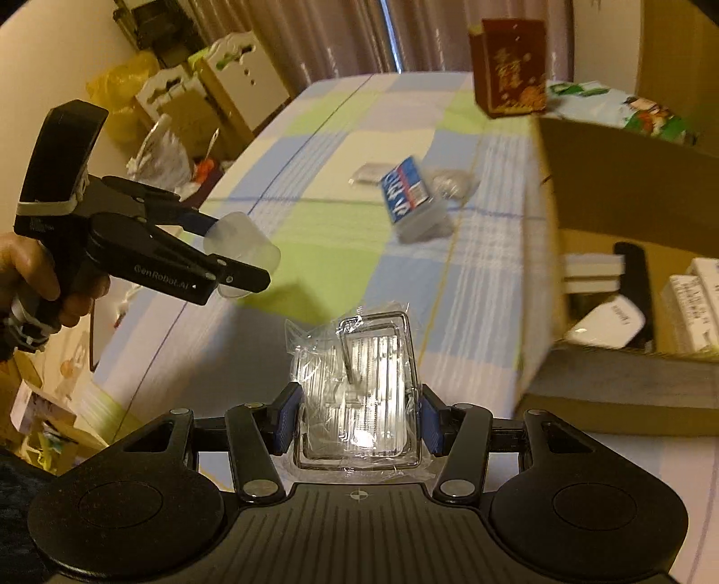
* **sensor-to-open cardboard box at (584,189) distance:** 23.3 cm
* **nearer the camera, pixel (175,102) or pixel (609,99):** pixel (609,99)
* **distance camera to pixel (184,357):** 32.2 cm
* **pixel (607,114) camera range:** 32.0 cm
* **pixel (223,196) depth value:** 47.9 cm
* **camera depth of pixel (441,215):** 30.0 cm
* **straight-line distance pixel (175,102) to the open cardboard box at (584,189):** 128.2 cm
